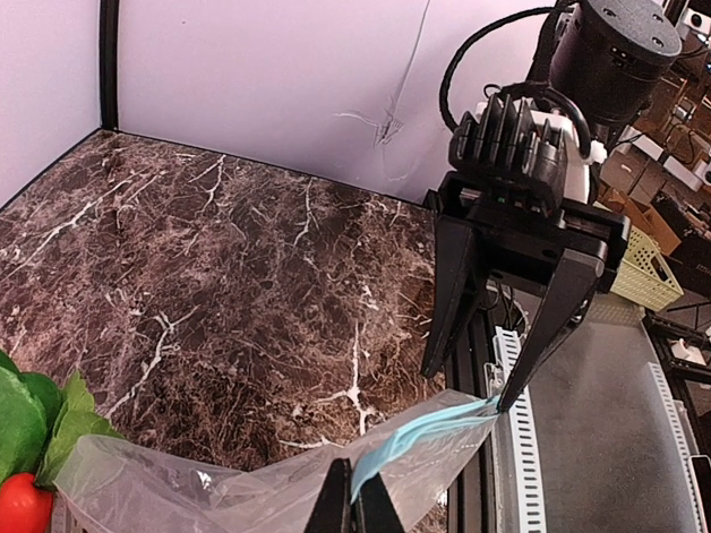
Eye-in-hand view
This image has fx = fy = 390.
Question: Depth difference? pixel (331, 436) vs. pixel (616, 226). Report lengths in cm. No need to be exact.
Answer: 21 cm

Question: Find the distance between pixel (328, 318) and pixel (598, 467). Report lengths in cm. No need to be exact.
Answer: 42 cm

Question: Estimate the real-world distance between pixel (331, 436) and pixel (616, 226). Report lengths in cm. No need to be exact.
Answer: 32 cm

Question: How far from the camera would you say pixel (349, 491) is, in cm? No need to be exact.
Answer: 8 cm

